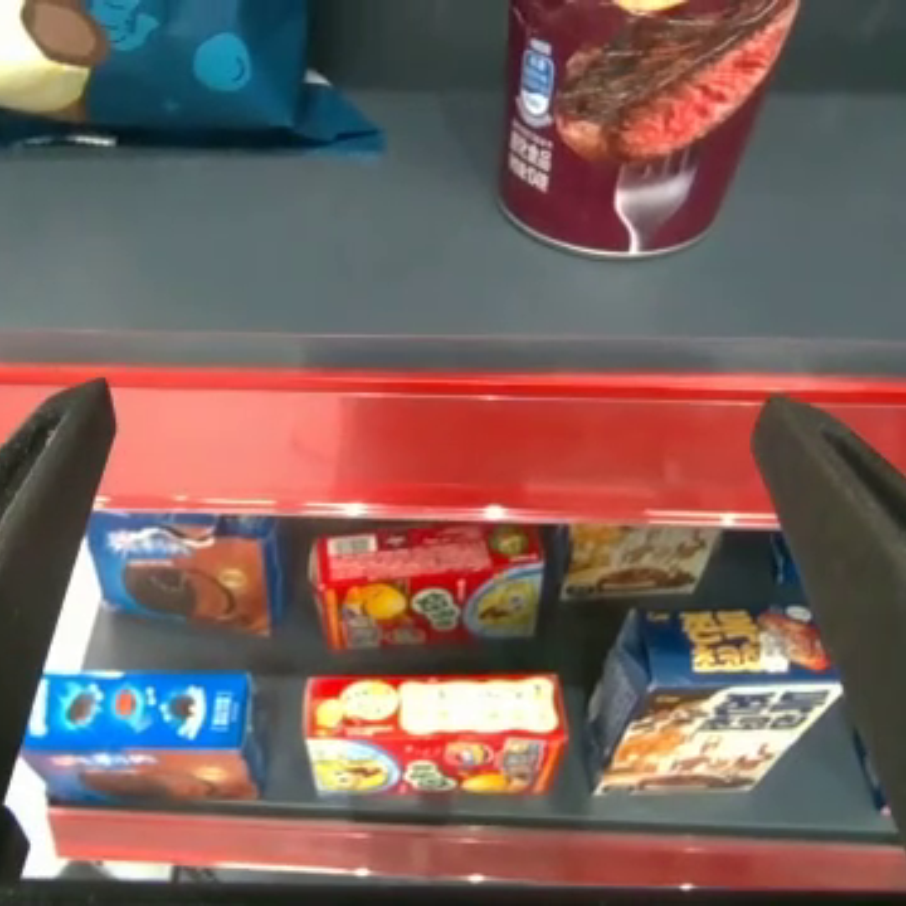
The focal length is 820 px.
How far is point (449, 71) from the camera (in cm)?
29.6
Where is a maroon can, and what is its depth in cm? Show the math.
Position in the image: (637, 74)
Edge pixels: (509, 128), (751, 128)
Size in pixels = 751 - 509 = 242 px
Physical size: about 6.2 cm
Distance from the camera = focal length * physical size / size in pixels = 820 * 6.2 / 242 = 21.0 cm
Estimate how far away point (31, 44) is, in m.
0.233
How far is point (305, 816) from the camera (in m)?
0.498
